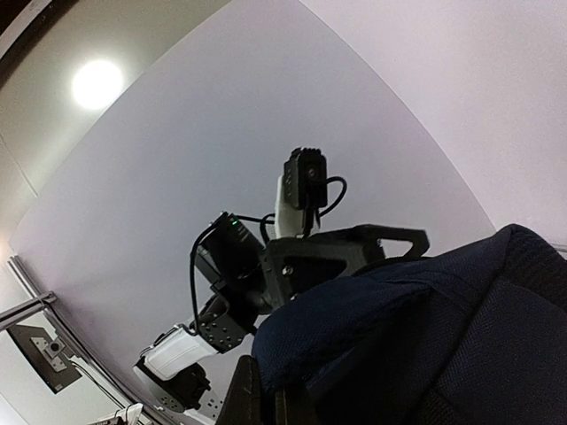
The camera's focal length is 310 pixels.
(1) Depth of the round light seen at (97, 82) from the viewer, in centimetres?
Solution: 89.7 cm or so.
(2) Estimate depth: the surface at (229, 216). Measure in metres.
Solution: The surface at (229, 216) sits about 0.313 m away.
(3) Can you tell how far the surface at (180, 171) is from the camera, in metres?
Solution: Somewhere near 0.658 m.
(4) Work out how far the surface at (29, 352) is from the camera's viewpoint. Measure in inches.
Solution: 19.7 in.
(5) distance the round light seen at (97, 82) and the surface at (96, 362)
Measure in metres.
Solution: I get 0.913 m.
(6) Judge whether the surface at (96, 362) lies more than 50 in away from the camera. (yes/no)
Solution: No
